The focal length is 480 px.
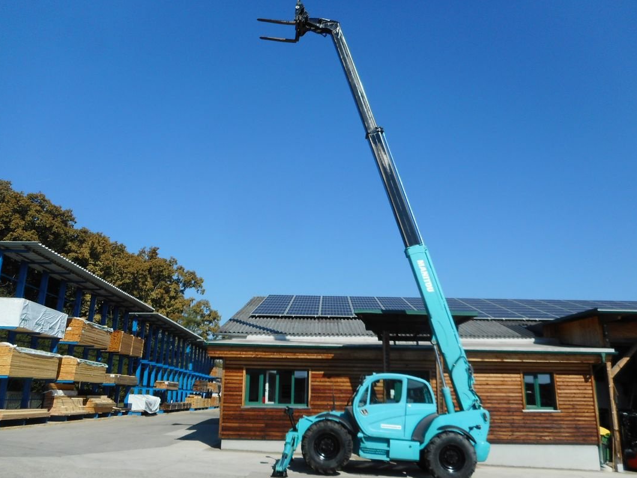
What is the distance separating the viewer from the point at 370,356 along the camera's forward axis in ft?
52.3

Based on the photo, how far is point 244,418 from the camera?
1558cm

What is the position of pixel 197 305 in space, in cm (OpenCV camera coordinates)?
(-1444, 797, 5729)

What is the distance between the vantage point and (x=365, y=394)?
12.0 m

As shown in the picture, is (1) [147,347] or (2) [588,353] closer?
(2) [588,353]

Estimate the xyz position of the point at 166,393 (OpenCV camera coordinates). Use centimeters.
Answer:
(-1361, 1388, 4276)

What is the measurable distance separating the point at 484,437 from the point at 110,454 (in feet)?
34.1

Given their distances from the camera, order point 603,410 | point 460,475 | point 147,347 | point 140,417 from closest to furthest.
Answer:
1. point 460,475
2. point 603,410
3. point 140,417
4. point 147,347

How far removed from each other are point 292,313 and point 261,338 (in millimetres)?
4434

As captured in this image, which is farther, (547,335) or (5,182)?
(5,182)

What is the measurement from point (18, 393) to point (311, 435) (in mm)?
18719

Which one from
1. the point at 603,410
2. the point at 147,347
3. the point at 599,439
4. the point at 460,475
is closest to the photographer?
the point at 460,475

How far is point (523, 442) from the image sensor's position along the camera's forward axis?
15.1 meters

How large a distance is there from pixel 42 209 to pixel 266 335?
93.2 ft

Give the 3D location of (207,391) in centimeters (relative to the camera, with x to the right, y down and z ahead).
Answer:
(-1438, 1976, 6171)

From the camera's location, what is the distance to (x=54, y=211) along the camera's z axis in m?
38.4

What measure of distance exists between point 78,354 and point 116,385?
3953 mm

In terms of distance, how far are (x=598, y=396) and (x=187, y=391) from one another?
132 feet

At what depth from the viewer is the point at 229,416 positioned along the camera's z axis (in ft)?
51.0

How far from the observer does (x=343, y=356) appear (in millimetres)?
15976

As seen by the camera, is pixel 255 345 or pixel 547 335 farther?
pixel 547 335

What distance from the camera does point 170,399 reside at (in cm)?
4533

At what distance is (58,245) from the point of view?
125 feet
